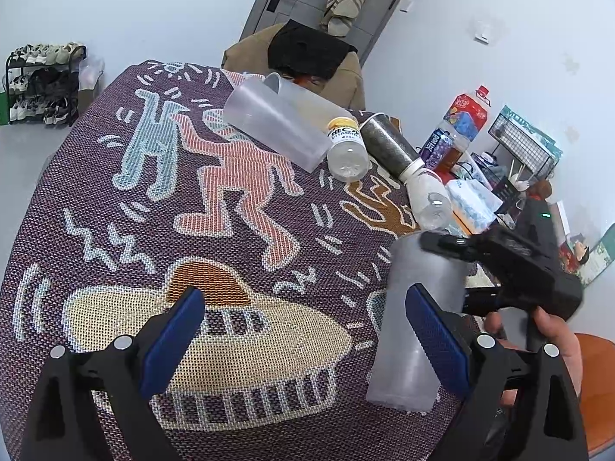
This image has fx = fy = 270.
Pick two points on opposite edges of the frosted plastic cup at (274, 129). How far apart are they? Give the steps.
Physical span ≈ 6.7 cm
Edges: (263, 143), (293, 107)
Apparent span = √((293 − 263)² + (143 − 107)²) = 47 px
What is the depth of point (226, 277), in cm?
21.3
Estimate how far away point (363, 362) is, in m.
0.206
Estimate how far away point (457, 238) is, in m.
0.202
